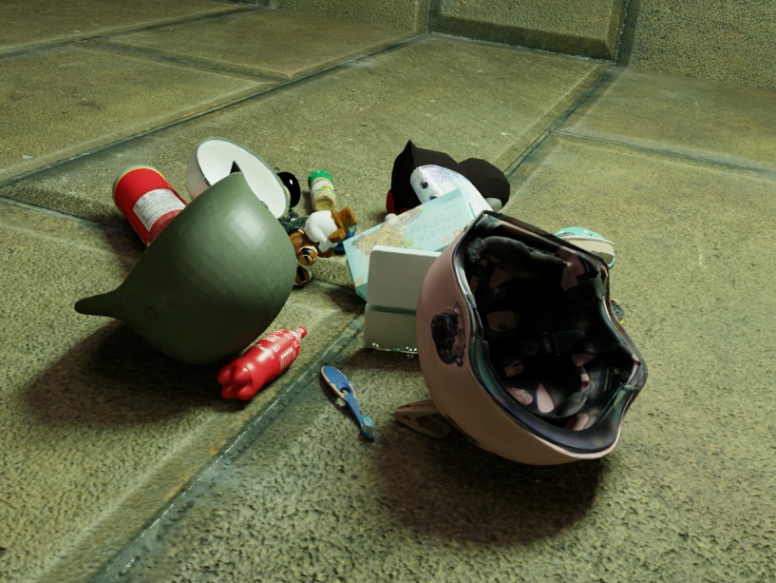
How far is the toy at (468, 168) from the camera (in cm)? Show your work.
Edge pixels: (391, 174), (509, 197)
Physical size parallel to the image plane ≈ 18.8 cm
Apparent size = √((509 - 391)² + (197 - 174)²) = 120 px
Focal length ≈ 870 px
Depth = focal length · physical size / apparent size = 870 · 18.8 / 120 = 136.3 cm
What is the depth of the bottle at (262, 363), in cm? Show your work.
Edge pixels: (221, 395), (306, 330)
Physical size parallel to the image plane ≈ 11.4 cm
Apparent size = √((306 - 221)² + (395 - 330)²) = 107 px
Depth = focal length · physical size / apparent size = 870 · 11.4 / 107 = 92.7 cm
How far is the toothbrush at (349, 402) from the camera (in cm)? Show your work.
Edge pixels: (325, 365), (374, 438)
Physical size parallel to the image plane ≈ 9.0 cm
Apparent size = √((374 - 325)² + (438 - 365)²) = 88 px
Depth = focal length · physical size / apparent size = 870 · 9.0 / 88 = 89.0 cm
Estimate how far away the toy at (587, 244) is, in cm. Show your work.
Edge pixels: (558, 230), (614, 263)
Physical size parallel to the image plane ≈ 9.9 cm
Apparent size = √((614 - 558)² + (263 - 230)²) = 65 px
Depth = focal length · physical size / apparent size = 870 · 9.9 / 65 = 132.5 cm
